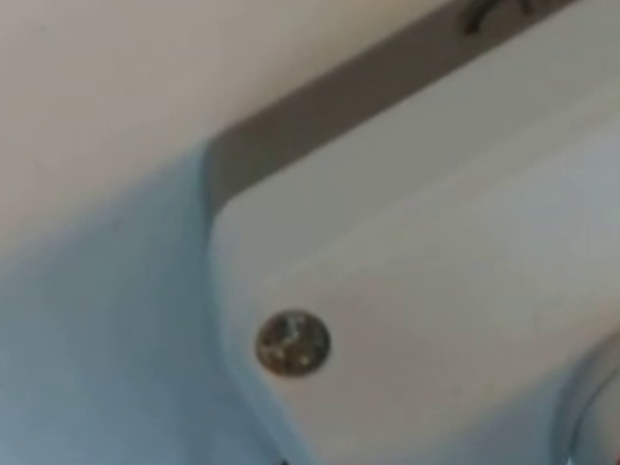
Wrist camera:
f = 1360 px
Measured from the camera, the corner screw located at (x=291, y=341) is 5 inches away.
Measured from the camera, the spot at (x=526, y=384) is 5 inches away.
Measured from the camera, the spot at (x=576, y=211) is 5 inches away.
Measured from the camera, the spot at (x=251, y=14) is 7 inches away.
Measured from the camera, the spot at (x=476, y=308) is 5 inches away.
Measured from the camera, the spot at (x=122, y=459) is 8 inches away.
